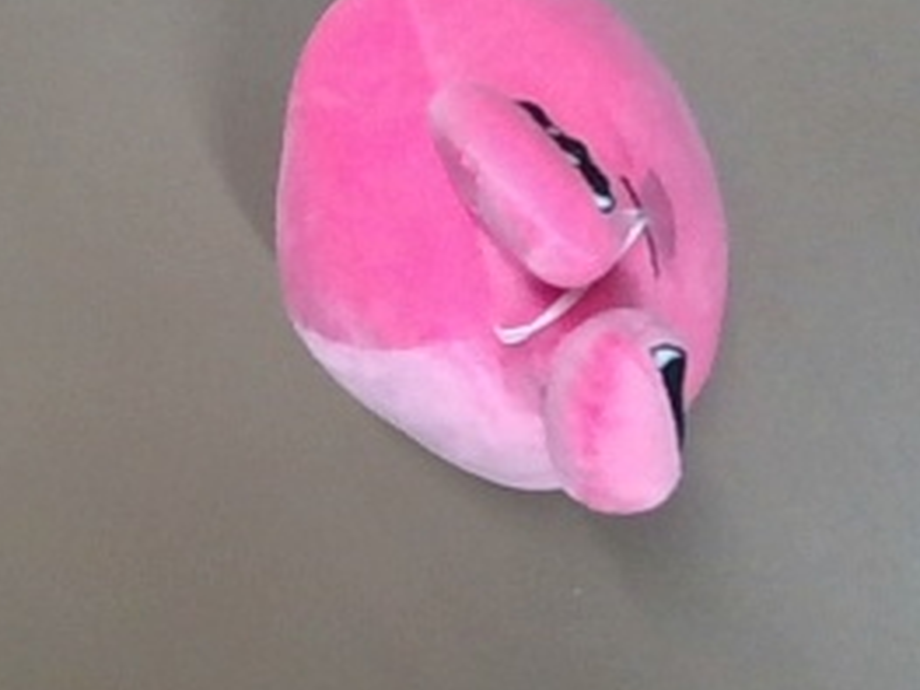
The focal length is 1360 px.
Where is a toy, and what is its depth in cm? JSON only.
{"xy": [498, 201], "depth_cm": 34.4}
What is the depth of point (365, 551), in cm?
56.8
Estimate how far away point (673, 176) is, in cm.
42.4
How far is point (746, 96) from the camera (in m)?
0.504
